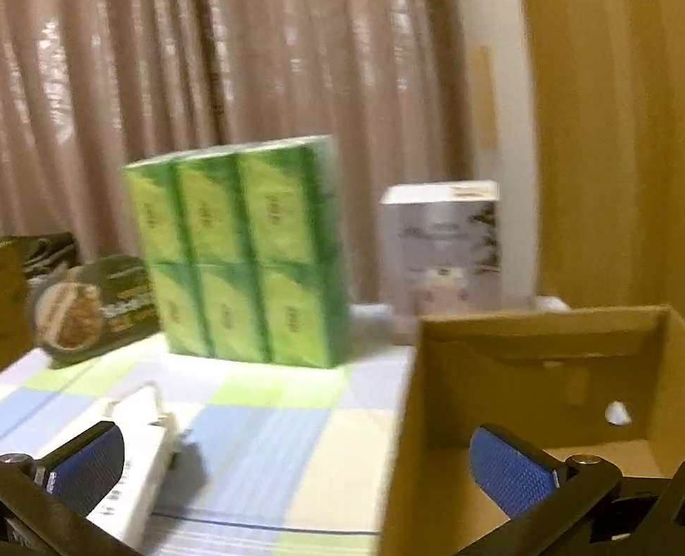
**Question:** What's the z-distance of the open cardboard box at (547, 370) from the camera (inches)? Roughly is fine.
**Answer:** approximately 16 inches

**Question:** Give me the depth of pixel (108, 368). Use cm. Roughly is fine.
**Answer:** approximately 66 centimeters

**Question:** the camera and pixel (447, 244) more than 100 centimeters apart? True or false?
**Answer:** false

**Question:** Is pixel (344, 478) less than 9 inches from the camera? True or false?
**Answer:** false

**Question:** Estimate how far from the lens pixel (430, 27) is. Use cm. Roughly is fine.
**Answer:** approximately 138 centimeters

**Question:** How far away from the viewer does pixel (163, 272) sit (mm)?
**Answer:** approximately 649 millimeters

